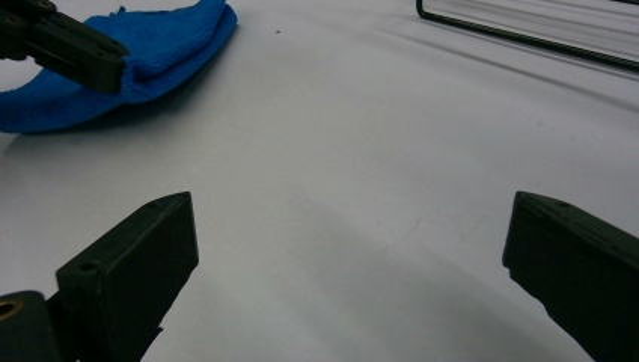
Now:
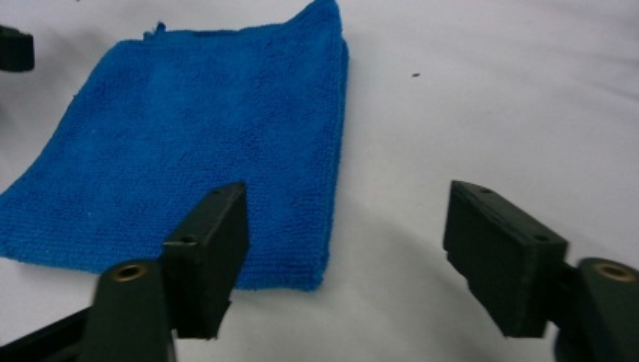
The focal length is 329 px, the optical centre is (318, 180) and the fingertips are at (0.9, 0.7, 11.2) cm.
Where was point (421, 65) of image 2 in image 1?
[283, 26]
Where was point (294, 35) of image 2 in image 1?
[199, 11]
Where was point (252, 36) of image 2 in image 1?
[177, 13]
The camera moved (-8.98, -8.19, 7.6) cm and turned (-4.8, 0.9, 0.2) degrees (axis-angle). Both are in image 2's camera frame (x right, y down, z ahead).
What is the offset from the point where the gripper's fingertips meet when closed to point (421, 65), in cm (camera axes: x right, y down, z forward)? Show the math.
In image 1: (283, 26)
Lens distortion: small
Without the rotation = (283, 26) rotated by (4.8, -0.9, -0.2) degrees = (275, -9)
Disparity in x = 275 - 421 = -146 px
Pixels from centre = 275 - 318 = -43 px
Depth = (focal length × move right - pixels from centre × move ahead) / disparity = (329 × (-8.98) - (-43) × 7.6) / (-146) = (-2954.42 - (-326.8)) / (-146) = -2627.62 / (-146) = 18.0 cm
Right of the camera = (x - centre x) × depth / focal length = (421 - 318) × 18.0 / 329 = 5.6 cm
Down from the camera = (y - centre y) × depth / focal length = (65 - 180) × 18.0 / 329 = -6.3 cm
Offset = (right, down, depth) - fingertips = (5.6, -6.3, 18.0) - (0.9, 0.7, 11.2) = (4.7, -7.0, 6.8) cm
Would the fingertips close on that exact spot? no
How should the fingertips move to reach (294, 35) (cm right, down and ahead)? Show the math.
In image 1: (199, 11)
Lens distortion: small
Without the rotation = (199, 11) rotated by (4.8, -0.9, -0.2) degrees = (186, -26)
Disparity in x = 186 - 294 = -108 px
Pixels from centre = 186 - 318 = -132 px
Depth = (focal length × move right - pixels from centre × move ahead) / disparity = (329 × (-8.98) - (-132) × 7.6) / (-108) = (-2954.42 - (-1003.2)) / (-108) = -1951.22 / (-108) = 18.1 cm
Right of the camera = (x - centre x) × depth / focal length = (294 - 318) × 18.1 / 329 = -1.3 cm
Down from the camera = (y - centre y) × depth / focal length = (35 - 180) × 18.1 / 329 = -8.0 cm
Offset = (right, down, depth) - fingertips = (-1.3, -8.0, 18.1) - (0.9, 0.7, 11.2) = (-2.2, -8.7, 6.9) cm
Would the fingertips close on that exact spot? no
